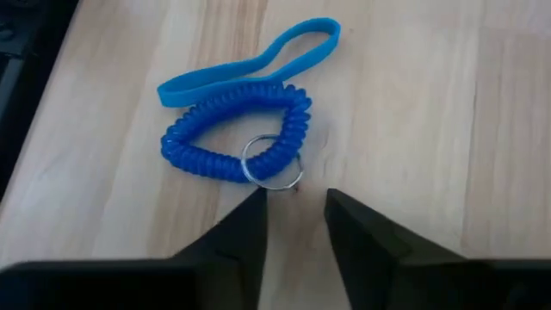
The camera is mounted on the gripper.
Input: What is the true 3D distance from the point at (510, 120) to the point at (403, 108), in mm?
Output: 40 mm.
Input: Using depth, how far is the point at (266, 249) from the point at (145, 193), in mm?
Output: 48 mm.
Input: Report the depth value at the point at (510, 120). Report lengths in mm.
Output: 104 mm.
